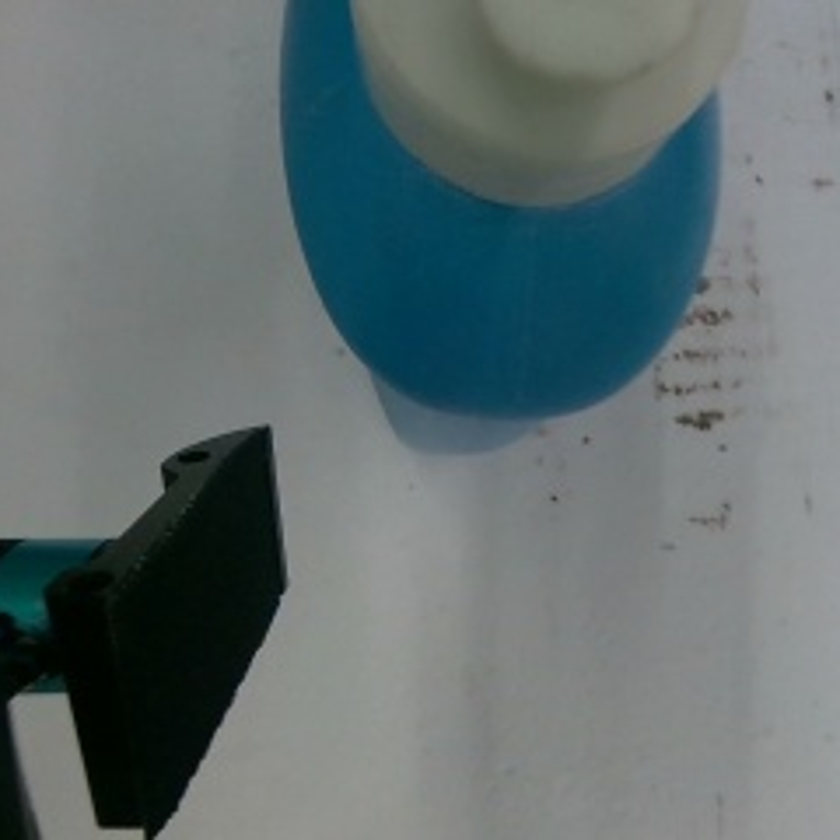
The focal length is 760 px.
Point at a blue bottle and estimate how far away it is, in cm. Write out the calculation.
Pixel: (505, 299)
Edges: (289, 173), (694, 285)
Apparent span = sqrt((694 - 289)**2 + (285 - 173)**2) = 420 px
Actual span ~ 4.7 cm
Depth = focal length * actual span / apparent span = 760 * 4.7 / 420 = 8.5 cm
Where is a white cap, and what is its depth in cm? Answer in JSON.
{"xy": [537, 92], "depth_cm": 5.3}
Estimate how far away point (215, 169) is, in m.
0.24
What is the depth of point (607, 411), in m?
0.25
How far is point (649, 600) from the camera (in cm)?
25.2
